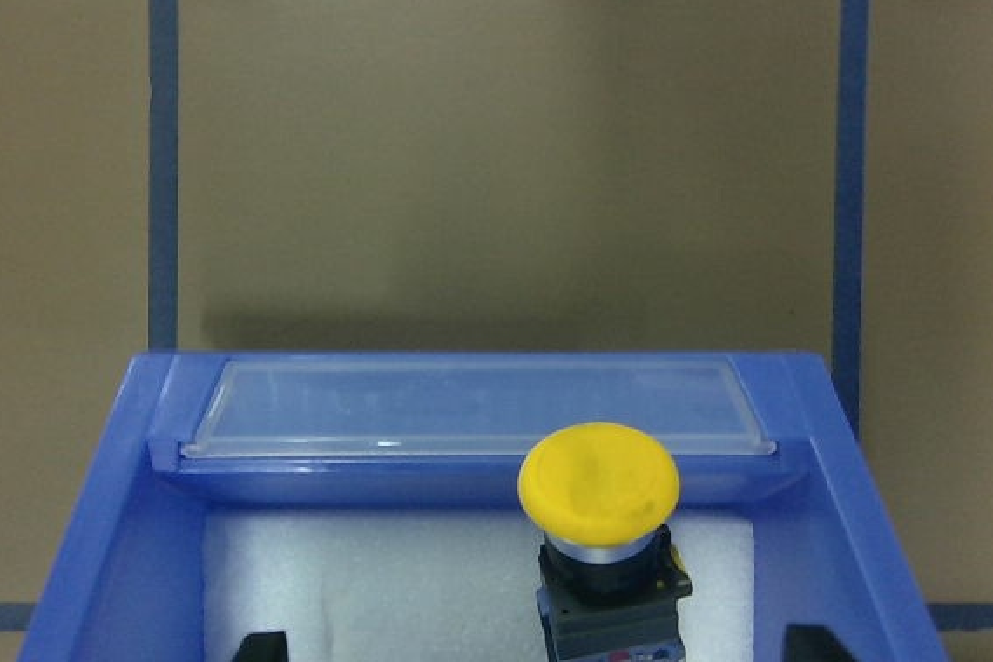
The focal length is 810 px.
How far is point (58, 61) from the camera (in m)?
0.280
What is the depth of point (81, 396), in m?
0.281
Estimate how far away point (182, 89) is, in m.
0.281
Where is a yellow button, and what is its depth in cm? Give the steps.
Pixel: (598, 481)
Edge pixels: (520, 484), (678, 484)
Apparent size = 678 - 520 = 158 px
Physical size ~ 3.8 cm
Distance from the camera = focal length * physical size / apparent size = 810 * 3.8 / 158 = 19.5 cm
